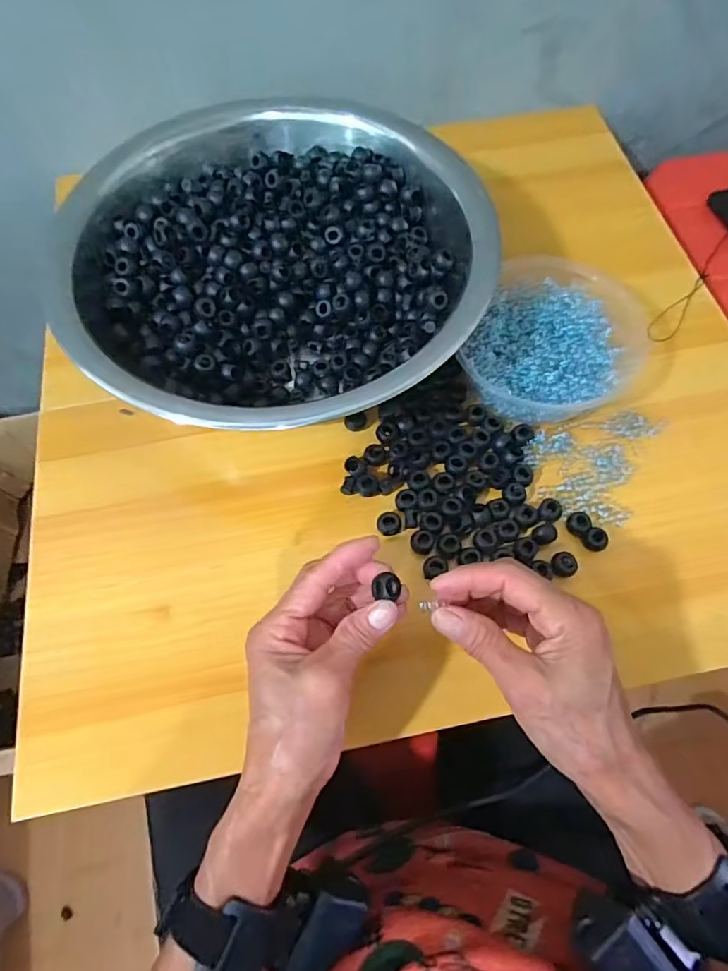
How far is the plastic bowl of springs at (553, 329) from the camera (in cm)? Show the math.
Endpoints: (591, 270), (514, 419)
Physical size ~ 13.5 cm
Size in pixels = sqrt((591 - 514)**2 + (419 - 270)**2) = 168 px
Focal length ~ 540 px
Depth = focal length * physical size / size in pixels = 540 * 13.5 / 168 = 43.4 cm
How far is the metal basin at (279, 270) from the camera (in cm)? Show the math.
Endpoints: (47, 270), (500, 270)
Physical size ~ 36.7 cm
Size in pixels = 500 - 47 = 453 px
Depth = focal length * physical size / size in pixels = 540 * 36.7 / 453 = 43.7 cm
